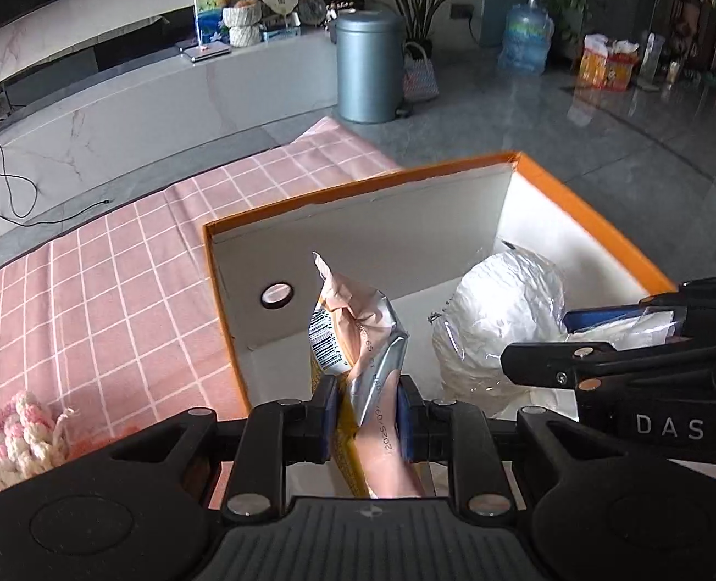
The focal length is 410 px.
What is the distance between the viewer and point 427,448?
98 millimetres

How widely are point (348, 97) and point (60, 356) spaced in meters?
1.348

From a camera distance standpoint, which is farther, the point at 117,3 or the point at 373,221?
the point at 117,3

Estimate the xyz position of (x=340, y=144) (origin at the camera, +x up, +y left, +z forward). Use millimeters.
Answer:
(176, 22, 475)

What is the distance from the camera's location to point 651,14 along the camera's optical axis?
6.531 feet

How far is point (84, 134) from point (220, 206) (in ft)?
3.583

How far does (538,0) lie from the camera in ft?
5.615

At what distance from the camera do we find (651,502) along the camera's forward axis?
0.164 ft

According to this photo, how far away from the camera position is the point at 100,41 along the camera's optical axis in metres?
1.058

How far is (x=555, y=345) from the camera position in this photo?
128 mm

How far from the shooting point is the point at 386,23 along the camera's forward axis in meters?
1.152

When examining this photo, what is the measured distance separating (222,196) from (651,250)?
1.140 meters

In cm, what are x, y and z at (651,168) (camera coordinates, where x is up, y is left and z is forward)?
(49.8, -118.5, 129.7)

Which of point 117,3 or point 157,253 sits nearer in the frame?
point 157,253

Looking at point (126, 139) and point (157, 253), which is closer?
point (157, 253)

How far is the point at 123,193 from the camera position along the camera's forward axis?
1.169m

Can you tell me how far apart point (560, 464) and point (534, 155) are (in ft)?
4.692
